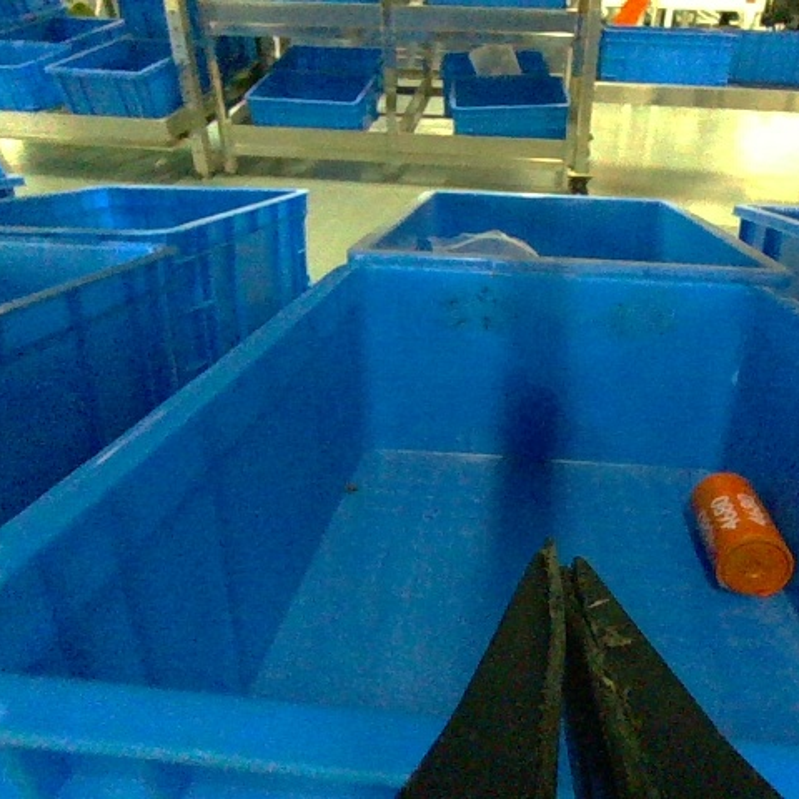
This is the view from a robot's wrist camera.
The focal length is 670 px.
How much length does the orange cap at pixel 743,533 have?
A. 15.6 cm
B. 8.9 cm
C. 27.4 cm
B.
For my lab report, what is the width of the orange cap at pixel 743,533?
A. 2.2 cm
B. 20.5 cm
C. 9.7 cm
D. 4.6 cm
D.
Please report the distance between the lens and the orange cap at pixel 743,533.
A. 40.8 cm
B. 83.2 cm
A.
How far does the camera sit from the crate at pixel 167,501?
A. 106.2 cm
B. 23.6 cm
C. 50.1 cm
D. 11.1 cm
B.
